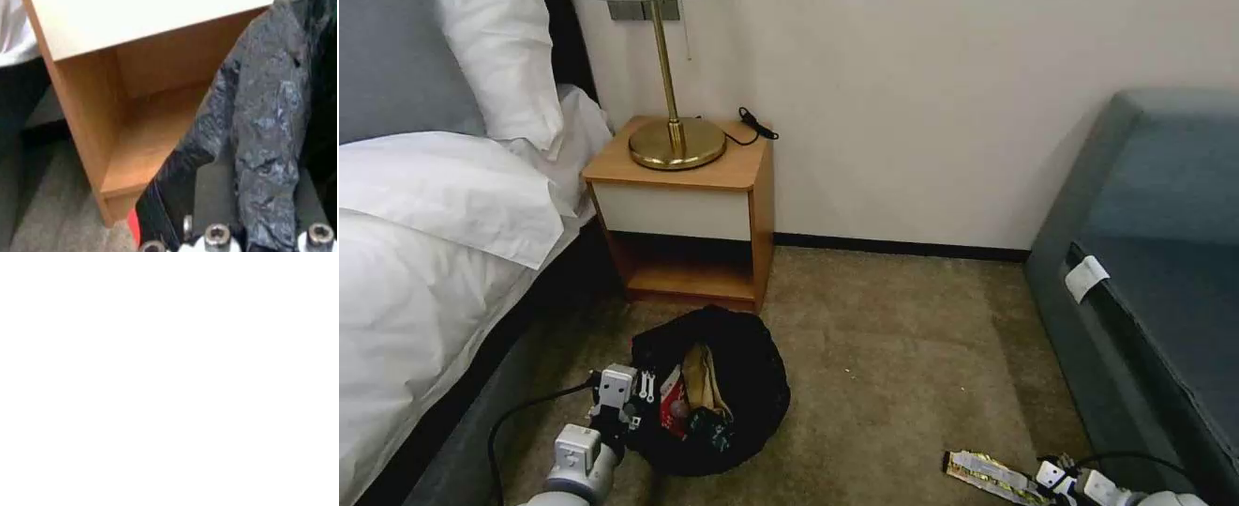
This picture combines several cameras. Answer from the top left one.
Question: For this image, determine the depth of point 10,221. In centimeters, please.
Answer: Looks like 71.6cm.

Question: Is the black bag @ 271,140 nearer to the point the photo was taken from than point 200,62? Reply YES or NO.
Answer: YES

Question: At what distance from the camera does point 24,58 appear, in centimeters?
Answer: Close to 57.3cm.

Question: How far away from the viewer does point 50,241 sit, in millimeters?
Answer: I'd estimate 673mm.

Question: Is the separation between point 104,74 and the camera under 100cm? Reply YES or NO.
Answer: YES

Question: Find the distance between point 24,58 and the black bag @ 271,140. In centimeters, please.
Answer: That's roughly 54.4cm.

